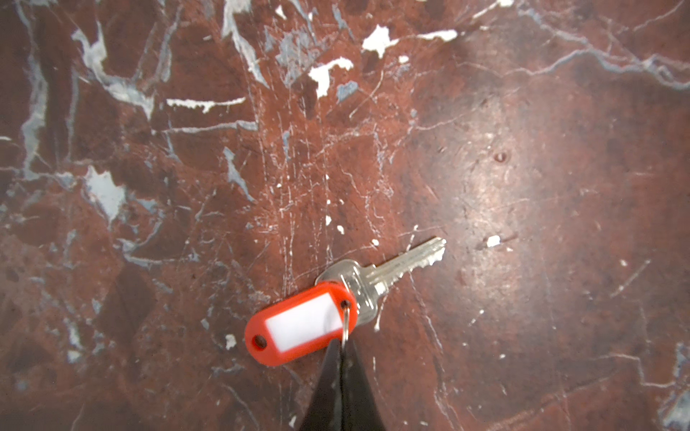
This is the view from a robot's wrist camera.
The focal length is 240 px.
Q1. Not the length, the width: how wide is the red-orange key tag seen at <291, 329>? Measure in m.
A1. Around 0.023 m

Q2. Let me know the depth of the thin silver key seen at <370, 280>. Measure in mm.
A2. Around 97 mm

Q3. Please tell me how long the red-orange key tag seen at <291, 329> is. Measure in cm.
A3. Around 4.8 cm

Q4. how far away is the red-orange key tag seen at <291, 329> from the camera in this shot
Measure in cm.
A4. Around 9.7 cm

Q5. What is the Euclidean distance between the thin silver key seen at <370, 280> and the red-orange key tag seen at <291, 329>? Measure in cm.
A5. Around 3.7 cm

